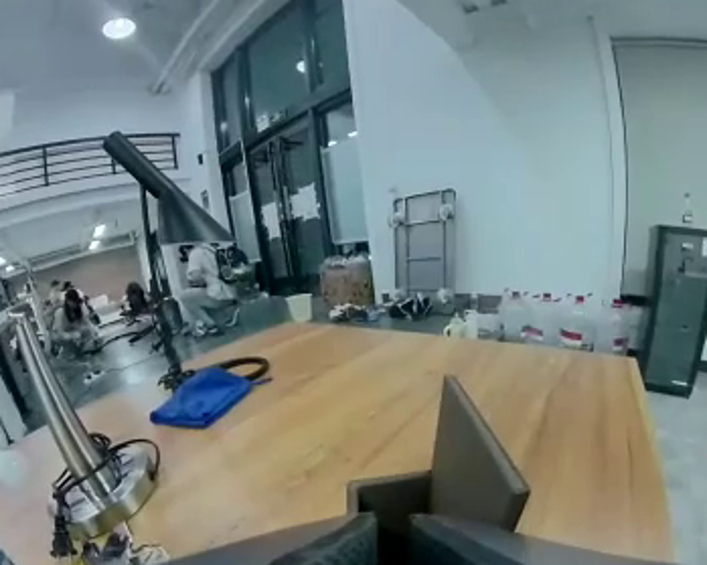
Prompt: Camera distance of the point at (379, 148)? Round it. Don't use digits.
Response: three hundred seven centimetres

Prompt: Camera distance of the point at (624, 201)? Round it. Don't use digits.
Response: one hundred eighty centimetres

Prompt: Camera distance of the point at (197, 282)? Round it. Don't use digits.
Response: three hundred nineteen centimetres

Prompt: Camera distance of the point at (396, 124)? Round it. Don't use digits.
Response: two hundred ninety-two centimetres

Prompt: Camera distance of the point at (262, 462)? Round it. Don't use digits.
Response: thirty-one centimetres

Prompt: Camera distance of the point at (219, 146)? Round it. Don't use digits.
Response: five hundred twenty centimetres

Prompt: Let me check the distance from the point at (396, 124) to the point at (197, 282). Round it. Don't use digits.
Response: two hundred fifty-two centimetres

